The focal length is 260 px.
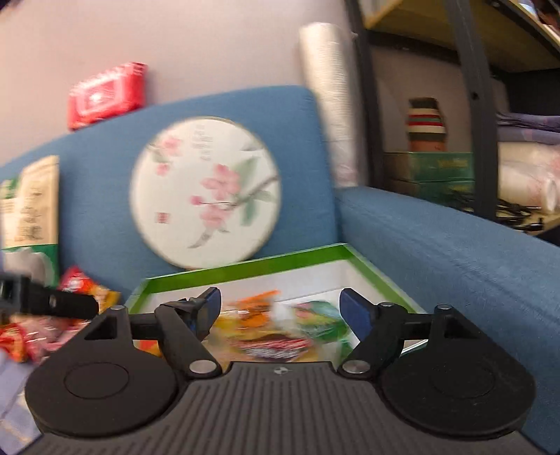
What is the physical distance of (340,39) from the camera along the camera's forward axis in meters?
0.36

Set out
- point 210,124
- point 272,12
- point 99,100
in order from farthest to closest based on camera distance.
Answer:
point 272,12 > point 99,100 > point 210,124

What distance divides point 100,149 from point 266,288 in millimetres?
351

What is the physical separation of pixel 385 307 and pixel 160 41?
0.57 m

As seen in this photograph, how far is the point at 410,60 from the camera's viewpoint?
1.400 ft

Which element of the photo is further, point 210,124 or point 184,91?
point 184,91

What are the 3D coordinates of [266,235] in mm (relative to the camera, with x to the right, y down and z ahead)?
(-21, 7, 333)

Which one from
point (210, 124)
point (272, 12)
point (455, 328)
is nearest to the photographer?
point (455, 328)

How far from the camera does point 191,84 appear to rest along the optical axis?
40.8 cm

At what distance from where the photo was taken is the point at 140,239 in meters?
0.34

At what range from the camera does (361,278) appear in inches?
11.62

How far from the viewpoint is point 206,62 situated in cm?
40.3

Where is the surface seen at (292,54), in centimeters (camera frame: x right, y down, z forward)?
(1.8, -33.5, 41.6)

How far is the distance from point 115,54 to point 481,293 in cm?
66.8

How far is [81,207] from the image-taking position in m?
0.33

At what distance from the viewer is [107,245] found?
33.2cm

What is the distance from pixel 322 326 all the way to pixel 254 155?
0.21m

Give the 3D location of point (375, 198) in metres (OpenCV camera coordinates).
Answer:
(0.121, -0.041, 0.326)

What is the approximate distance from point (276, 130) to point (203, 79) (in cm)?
19.8

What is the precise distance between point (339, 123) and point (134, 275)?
39.7cm

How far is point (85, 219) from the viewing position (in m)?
0.33

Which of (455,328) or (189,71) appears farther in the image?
(189,71)

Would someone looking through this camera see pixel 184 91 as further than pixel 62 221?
Yes
